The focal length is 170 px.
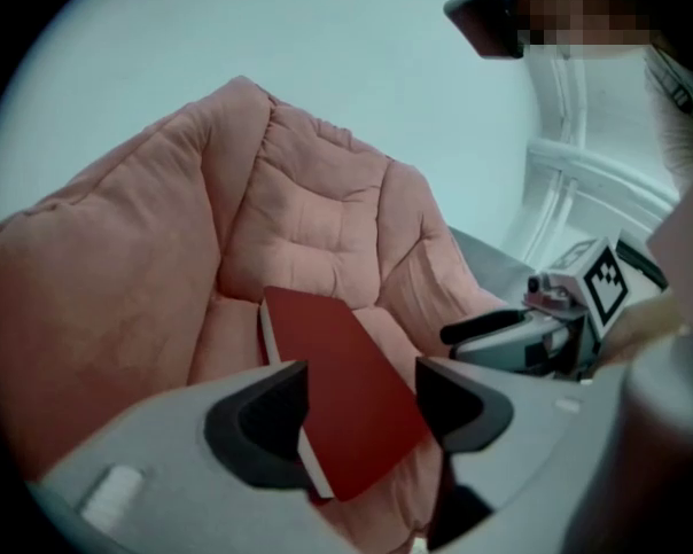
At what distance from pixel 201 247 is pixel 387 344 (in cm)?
32.9

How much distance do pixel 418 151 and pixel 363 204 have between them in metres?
0.474

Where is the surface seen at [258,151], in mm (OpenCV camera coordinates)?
(-195, -275, 310)

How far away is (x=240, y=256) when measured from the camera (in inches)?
10.81

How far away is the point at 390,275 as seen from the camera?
0.426 m

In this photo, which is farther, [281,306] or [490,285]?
[490,285]

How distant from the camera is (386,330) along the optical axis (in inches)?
13.02

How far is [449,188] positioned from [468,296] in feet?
2.689

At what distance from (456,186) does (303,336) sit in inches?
42.51

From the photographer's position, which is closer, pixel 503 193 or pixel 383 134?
pixel 383 134

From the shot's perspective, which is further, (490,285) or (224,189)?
(490,285)

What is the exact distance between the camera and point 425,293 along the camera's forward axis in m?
0.328

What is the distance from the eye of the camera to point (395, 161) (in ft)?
1.674

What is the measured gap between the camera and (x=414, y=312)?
0.329 meters

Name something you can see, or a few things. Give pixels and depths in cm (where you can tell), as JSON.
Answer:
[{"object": "dark red book", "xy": [337, 374]}, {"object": "padded pink armchair", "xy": [314, 216], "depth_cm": 38.7}]

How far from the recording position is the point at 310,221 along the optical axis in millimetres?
378

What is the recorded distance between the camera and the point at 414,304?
335mm

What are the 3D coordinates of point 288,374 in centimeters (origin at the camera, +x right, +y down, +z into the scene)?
(-3.3, 5.4, 8.7)
